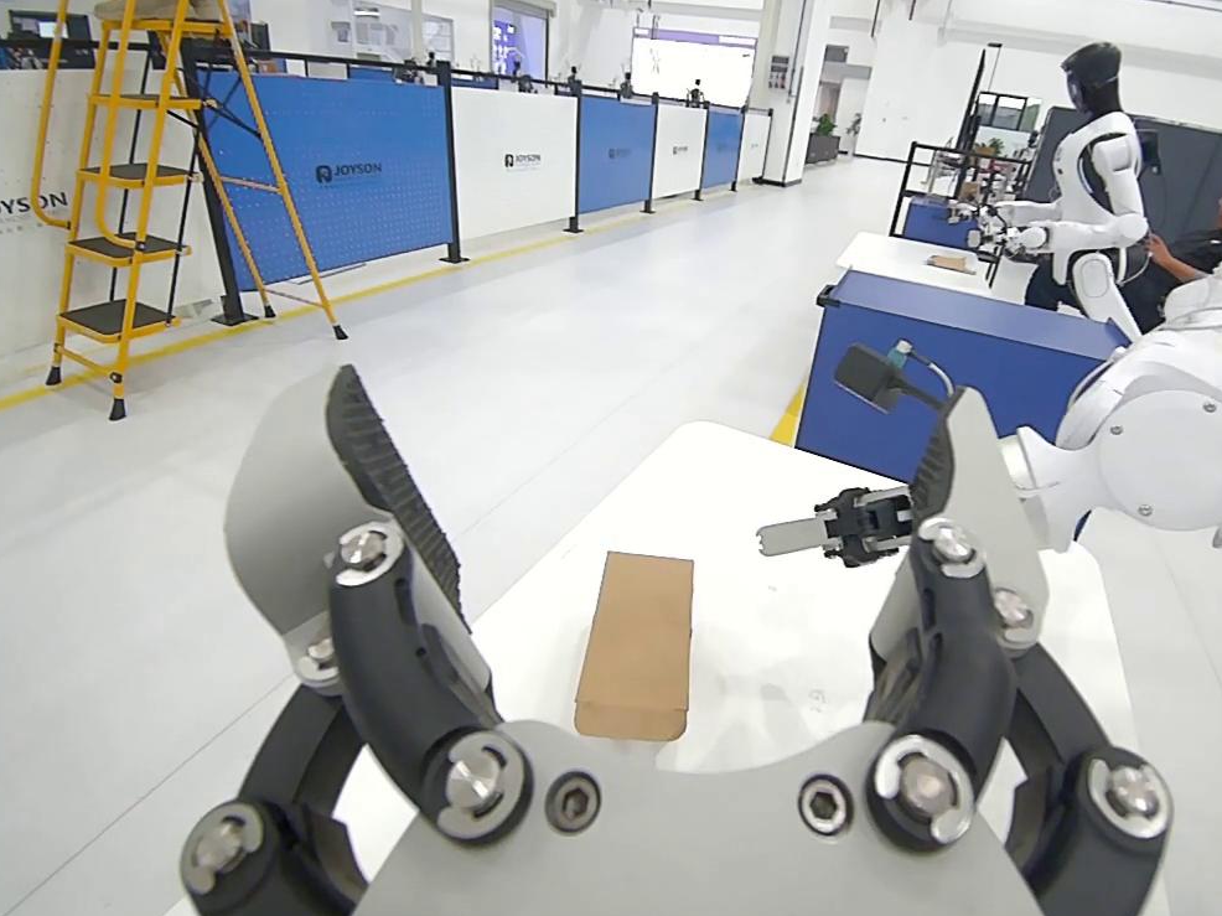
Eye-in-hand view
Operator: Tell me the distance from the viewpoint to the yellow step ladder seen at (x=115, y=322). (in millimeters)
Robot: 1955 millimeters
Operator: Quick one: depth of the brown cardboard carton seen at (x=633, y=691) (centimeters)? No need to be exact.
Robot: 43 centimeters
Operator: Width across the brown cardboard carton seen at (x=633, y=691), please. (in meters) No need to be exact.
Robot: 0.08 meters
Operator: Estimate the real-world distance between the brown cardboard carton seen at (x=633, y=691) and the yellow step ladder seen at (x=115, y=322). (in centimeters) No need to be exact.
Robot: 255 centimeters
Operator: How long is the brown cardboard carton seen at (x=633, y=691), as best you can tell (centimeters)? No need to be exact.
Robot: 15 centimeters
